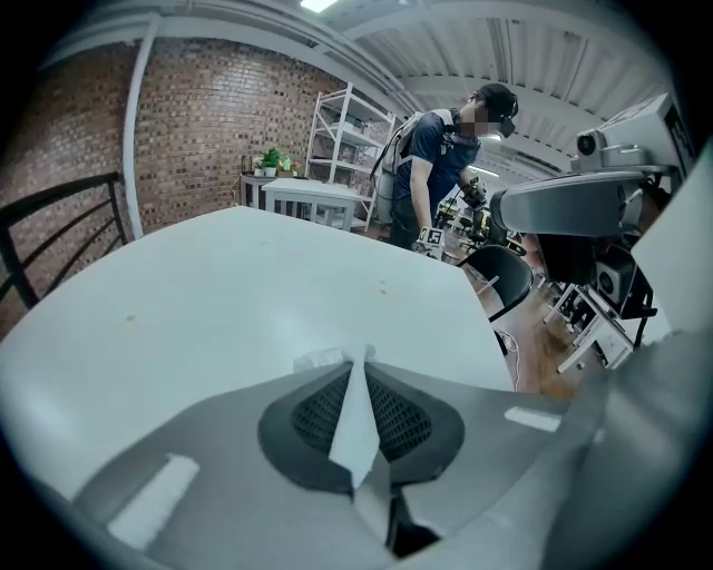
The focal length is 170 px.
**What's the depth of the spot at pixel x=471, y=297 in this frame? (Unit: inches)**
approx. 8.9 in

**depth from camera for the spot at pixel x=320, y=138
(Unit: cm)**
approx. 200.0 cm

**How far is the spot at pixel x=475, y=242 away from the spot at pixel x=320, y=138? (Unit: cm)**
approx. 402.1 cm

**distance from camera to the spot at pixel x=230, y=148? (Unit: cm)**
approx. 131.4 cm

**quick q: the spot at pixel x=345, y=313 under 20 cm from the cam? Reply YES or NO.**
YES

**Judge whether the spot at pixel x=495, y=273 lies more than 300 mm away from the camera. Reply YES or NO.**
YES

